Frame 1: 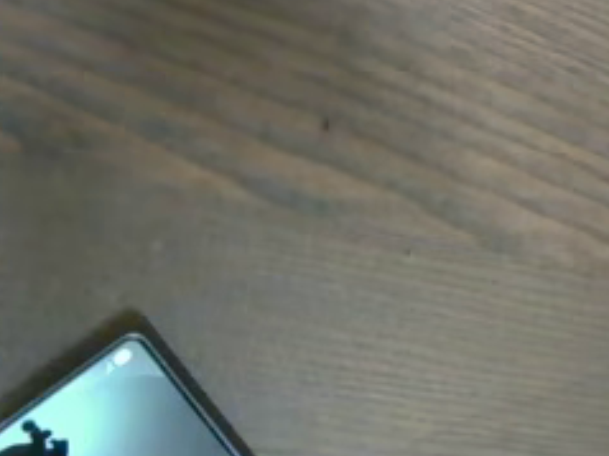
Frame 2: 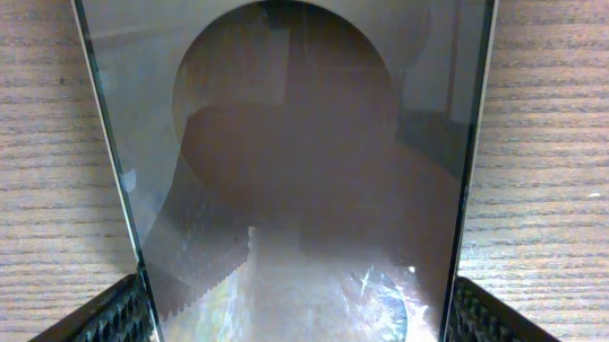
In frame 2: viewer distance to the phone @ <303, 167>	9 centimeters
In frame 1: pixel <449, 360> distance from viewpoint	31 centimeters
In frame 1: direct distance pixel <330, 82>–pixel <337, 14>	3 centimeters
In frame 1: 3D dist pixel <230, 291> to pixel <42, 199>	6 centimeters
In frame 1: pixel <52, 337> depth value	27 centimeters
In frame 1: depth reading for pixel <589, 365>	33 centimeters
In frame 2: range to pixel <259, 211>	9 centimeters
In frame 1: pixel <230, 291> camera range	29 centimeters
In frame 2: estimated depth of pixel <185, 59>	8 centimeters
